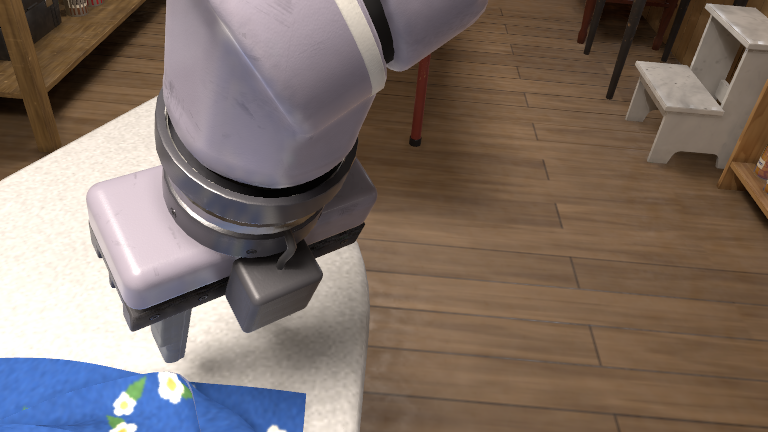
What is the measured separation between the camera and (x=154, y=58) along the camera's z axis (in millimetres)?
2812

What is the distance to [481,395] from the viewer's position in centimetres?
148.3

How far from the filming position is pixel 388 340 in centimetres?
159.7

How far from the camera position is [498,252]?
1.91 metres

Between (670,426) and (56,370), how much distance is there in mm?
1419

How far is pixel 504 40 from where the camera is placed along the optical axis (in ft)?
10.77

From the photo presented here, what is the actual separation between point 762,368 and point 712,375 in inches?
5.83

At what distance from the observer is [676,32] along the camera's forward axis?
3109mm

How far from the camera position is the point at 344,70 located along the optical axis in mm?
140

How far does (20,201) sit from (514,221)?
1.67 metres

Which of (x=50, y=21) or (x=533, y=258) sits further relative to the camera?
(x=50, y=21)

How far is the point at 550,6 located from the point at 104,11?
8.173 ft

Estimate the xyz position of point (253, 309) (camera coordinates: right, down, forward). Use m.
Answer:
(-0.051, 0.037, 0.245)

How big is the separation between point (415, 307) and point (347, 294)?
1236mm

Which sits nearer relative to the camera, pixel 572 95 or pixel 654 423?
pixel 654 423

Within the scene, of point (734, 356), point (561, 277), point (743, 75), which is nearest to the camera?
point (734, 356)

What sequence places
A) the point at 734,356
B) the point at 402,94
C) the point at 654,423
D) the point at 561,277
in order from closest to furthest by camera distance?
1. the point at 654,423
2. the point at 734,356
3. the point at 561,277
4. the point at 402,94

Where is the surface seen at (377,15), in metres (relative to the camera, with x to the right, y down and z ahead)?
(-0.001, -0.045, 0.139)

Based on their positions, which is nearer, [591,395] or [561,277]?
[591,395]

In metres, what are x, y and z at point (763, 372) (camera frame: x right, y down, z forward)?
(0.970, 0.400, 1.602)

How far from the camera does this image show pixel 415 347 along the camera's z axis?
5.201 feet

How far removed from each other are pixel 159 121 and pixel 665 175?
94.68 inches

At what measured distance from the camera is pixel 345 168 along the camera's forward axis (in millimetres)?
218
